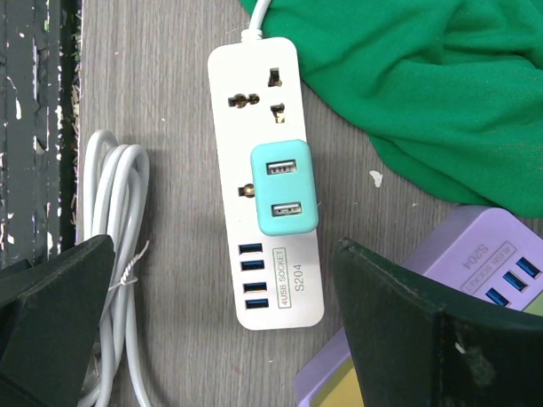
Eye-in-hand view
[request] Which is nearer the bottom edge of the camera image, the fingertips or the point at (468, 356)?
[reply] the point at (468, 356)
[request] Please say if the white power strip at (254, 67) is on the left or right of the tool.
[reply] right
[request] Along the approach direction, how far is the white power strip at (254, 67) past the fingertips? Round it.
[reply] roughly 10 centimetres
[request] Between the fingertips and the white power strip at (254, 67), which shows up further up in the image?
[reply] the white power strip at (254, 67)
